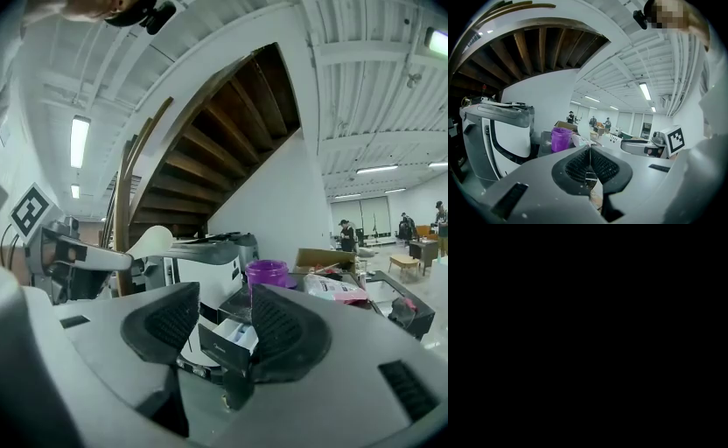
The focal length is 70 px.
<question>Looking at this photo, what's the depth of pixel x=547, y=96? Reply in plain English.</question>
<answer>Somewhere near 1.51 m.</answer>
<question>I'd like the distance from the camera to the spoon @ x=584, y=130. Reply in plain English.</question>
<answer>Around 0.13 m.</answer>
<question>So is pixel x=540, y=81 further from the camera than 0.75 m, would you say?</question>
<answer>yes</answer>
<question>Looking at this photo, is pixel x=545, y=120 farther from the camera than pixel x=600, y=170?</question>
<answer>yes</answer>
<question>I'm trying to tell which is farther from the camera, pixel x=605, y=75 or pixel x=549, y=120. Reply in plain English.</question>
<answer>Pixel x=605, y=75 is further.</answer>
<question>How far away from the viewer does pixel x=633, y=83 sit? Reply in plain English.</question>
<answer>Looks like 1.70 m.</answer>
